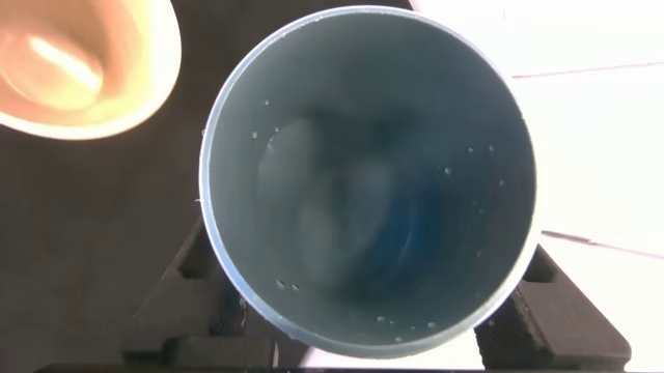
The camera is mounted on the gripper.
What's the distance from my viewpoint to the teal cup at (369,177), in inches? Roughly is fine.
5 in.

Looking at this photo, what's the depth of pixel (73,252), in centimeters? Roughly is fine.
21 cm.

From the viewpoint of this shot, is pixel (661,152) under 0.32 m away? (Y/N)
N.

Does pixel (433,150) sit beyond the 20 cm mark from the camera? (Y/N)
N.

